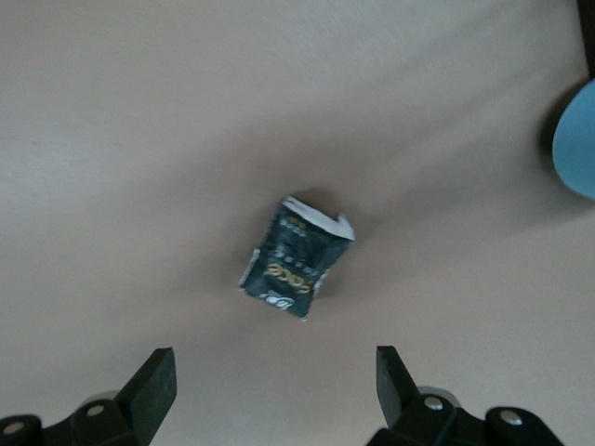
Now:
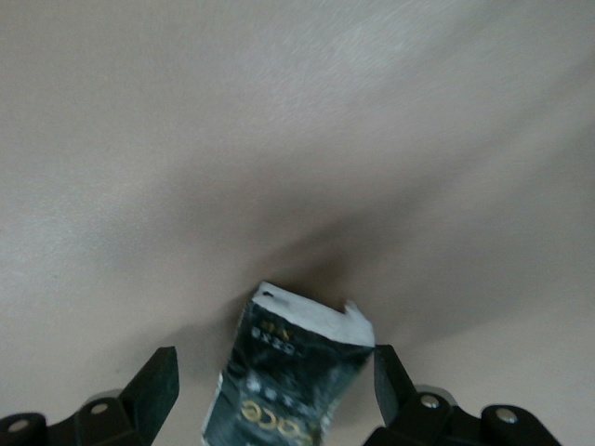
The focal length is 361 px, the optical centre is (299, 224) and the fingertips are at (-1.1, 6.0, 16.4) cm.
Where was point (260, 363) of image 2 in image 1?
[285, 241]
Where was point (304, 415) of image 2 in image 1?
[307, 273]
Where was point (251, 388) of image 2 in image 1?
[277, 256]
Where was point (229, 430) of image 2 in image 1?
[260, 281]
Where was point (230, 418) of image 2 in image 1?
[261, 274]
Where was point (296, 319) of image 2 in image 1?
[308, 218]
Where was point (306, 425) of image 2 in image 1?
[307, 279]
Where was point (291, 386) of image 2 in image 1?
[302, 255]
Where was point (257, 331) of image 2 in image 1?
[285, 221]
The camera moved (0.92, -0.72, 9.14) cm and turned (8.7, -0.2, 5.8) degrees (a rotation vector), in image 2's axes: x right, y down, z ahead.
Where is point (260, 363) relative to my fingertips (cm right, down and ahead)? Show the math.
In image 1: (285, 241)
Lens distortion: small
Corrected for the turn = (285, 241) rotated by (-8.7, 0.2, -5.8) degrees = (291, 298)
Disparity in y = 298 - 363 = -65 px
Pixels from centre = 298 - 224 = 74 px
Depth = (focal length · move down - pixels from centre · move ahead) / disparity = (361 · (-0.72) - 74 · 9.14) / (-65) = (-259.92 - 676.36) / (-65) = -936.28 / (-65) = 14.4 cm
Right of the camera = (x - centre x) · depth / focal length = (260 - 299) · 14.4 / 361 = -1.6 cm
Down from the camera = (y - centre y) · depth / focal length = (363 - 224) · 14.4 / 361 = 5.5 cm
Offset = (right, down, depth) - fingertips = (-1.6, 5.5, 14.4) - (-1.1, 6.0, 16.4) = (-0.5, -0.5, -2.0) cm
Between the fingers? yes
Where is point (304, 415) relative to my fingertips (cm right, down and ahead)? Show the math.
In image 1: (307, 273)
Lens distortion: small
Corrected for the turn = (307, 273) rotated by (-8.7, 0.2, -5.8) degrees = (316, 329)
Disparity in y = 329 - 415 = -86 px
Pixels from centre = 329 - 224 = 105 px
Depth = (focal length · move down - pixels from centre · move ahead) / disparity = (361 · (-0.72) - 105 · 9.14) / (-86) = (-259.92 - 959.7) / (-86) = -1219.62 / (-86) = 14.2 cm
Right of the camera = (x - centre x) · depth / focal length = (304 - 299) · 14.2 / 361 = 0.2 cm
Down from the camera = (y - centre y) · depth / focal length = (415 - 224) · 14.2 / 361 = 7.5 cm
Offset = (right, down, depth) - fingertips = (0.2, 7.5, 14.2) - (-1.1, 6.0, 16.4) = (1.3, 1.5, -2.2) cm
Between the fingers? maybe
